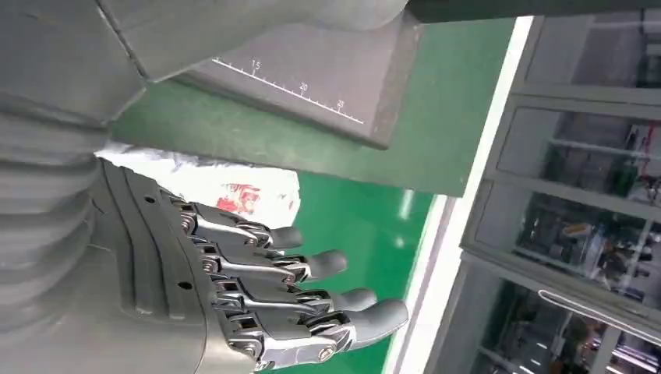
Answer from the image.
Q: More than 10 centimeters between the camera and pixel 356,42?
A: yes
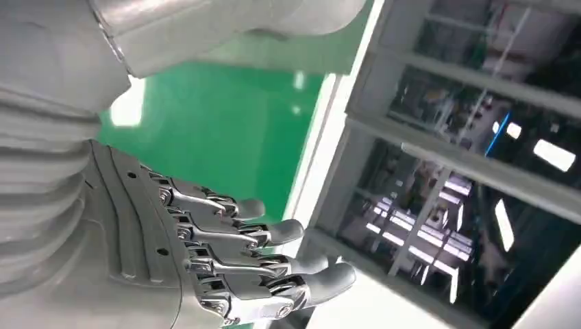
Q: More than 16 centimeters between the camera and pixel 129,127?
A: yes
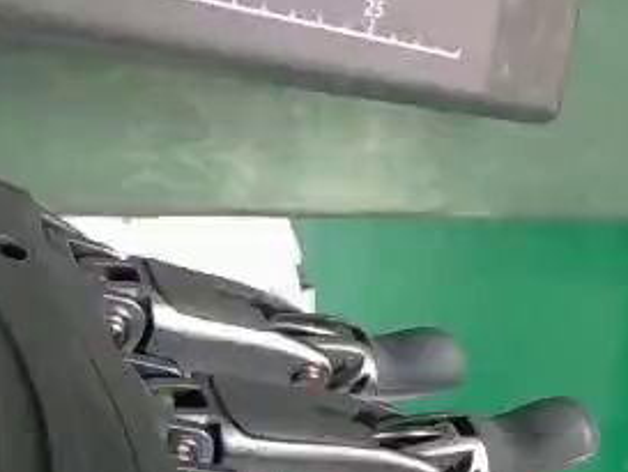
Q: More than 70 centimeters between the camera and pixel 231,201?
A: no
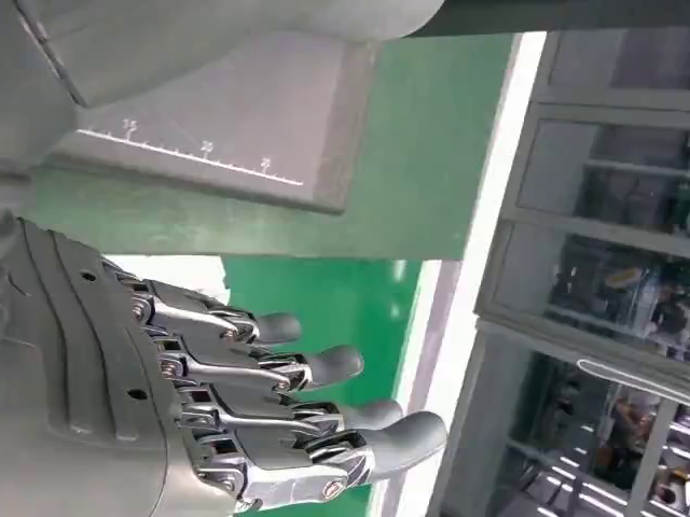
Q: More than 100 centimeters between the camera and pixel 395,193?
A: no
